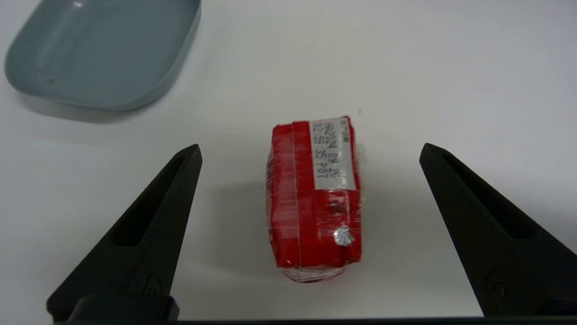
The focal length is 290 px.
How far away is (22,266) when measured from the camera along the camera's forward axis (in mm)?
175

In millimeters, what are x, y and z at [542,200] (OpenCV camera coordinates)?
(143, 20, 165)

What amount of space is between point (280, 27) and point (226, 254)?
0.567 feet

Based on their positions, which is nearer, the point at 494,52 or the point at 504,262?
the point at 504,262

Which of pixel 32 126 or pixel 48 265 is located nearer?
pixel 48 265

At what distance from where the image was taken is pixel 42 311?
0.16 m

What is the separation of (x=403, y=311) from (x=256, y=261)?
83mm

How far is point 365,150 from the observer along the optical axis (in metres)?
0.18

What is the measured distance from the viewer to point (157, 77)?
219mm

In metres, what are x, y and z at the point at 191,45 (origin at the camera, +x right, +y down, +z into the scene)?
(-0.080, -0.095, 0.229)

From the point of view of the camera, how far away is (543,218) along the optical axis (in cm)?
16.1

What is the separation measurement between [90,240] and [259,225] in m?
0.11

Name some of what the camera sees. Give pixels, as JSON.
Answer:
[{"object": "carton", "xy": [313, 193]}]

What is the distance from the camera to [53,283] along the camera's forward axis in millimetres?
170

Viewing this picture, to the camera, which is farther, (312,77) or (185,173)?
(312,77)

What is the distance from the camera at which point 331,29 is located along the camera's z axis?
223 mm

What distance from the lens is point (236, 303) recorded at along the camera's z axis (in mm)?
158

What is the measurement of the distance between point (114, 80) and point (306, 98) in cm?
14.7
